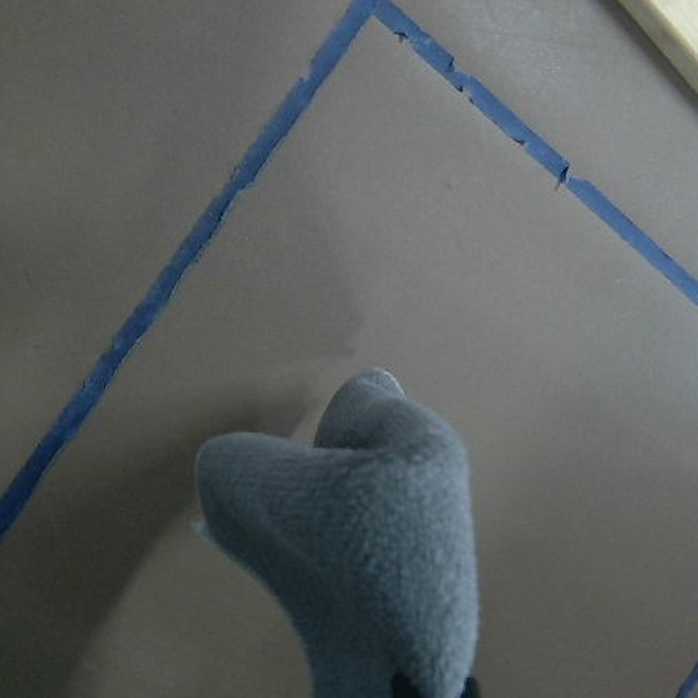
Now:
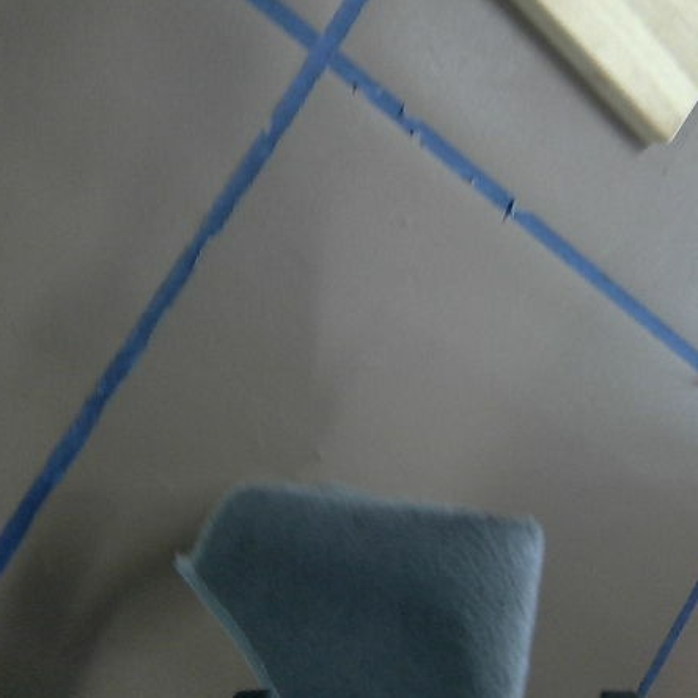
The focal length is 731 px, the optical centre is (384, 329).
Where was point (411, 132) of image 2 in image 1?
[460, 88]
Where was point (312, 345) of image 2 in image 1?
[345, 311]
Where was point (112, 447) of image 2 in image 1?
[132, 407]
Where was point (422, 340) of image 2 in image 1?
[462, 312]
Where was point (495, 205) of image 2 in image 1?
[548, 170]
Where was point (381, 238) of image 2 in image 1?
[423, 200]
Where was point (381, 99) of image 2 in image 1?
[429, 51]
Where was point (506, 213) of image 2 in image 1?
[560, 179]
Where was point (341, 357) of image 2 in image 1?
[376, 326]
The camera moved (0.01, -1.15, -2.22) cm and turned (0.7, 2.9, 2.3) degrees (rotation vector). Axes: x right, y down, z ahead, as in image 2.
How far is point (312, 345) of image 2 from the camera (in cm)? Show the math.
Match in image 1: (345, 311)
Lens distortion: small
With the camera's turn undone = (345, 311) rotated by (-0.7, -2.9, -2.3) degrees = (307, 322)
Disparity in y = 322 − 345 = -23 px
Pixels from centre = 322 − 329 = -7 px
Depth = (focal length × move down − pixels from centre × move ahead) / disparity = (731 × (-1.15) − (-7) × (-2.22)) / (-23) = (-840.65 − 15.54) / (-23) = -856.19 / (-23) = 37.2 cm
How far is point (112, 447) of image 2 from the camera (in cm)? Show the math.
Match in image 1: (132, 407)
Lens distortion: small
With the camera's turn undone = (132, 407) rotated by (-0.7, -2.9, -2.3) degrees = (93, 429)
Disparity in x = 93 − 112 = -19 px
Pixels from centre = 93 − 384 = -291 px
Depth = (focal length × move right − pixels from centre × move ahead) / disparity = (731 × 0.01 − (-291) × (-2.22)) / (-19) = (7.31 − 646.02) / (-19) = -638.71 / (-19) = 33.6 cm
